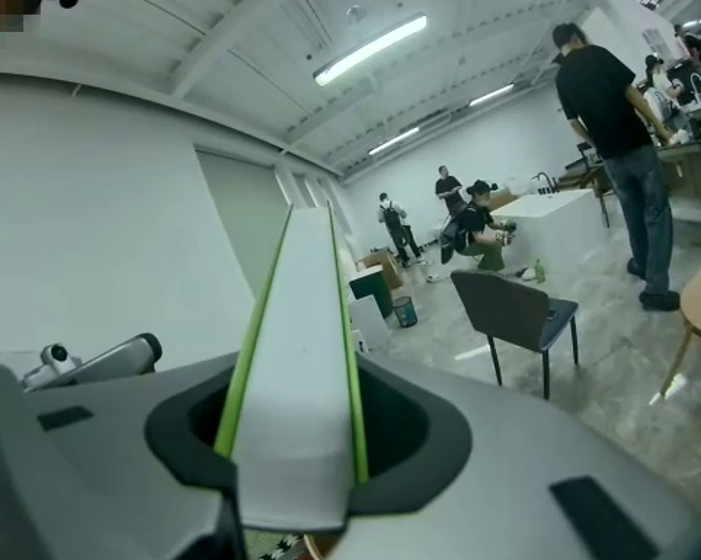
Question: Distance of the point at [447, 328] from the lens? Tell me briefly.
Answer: 2.08 m, roughly.

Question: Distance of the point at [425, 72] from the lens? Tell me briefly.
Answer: 2.44 m, roughly.

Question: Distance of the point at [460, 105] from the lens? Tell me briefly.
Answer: 3.82 m, roughly.

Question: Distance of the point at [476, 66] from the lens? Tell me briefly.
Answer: 2.61 m, roughly.

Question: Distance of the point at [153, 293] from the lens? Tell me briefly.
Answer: 0.90 m, roughly.

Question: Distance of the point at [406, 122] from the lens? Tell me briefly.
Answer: 3.78 m, roughly.

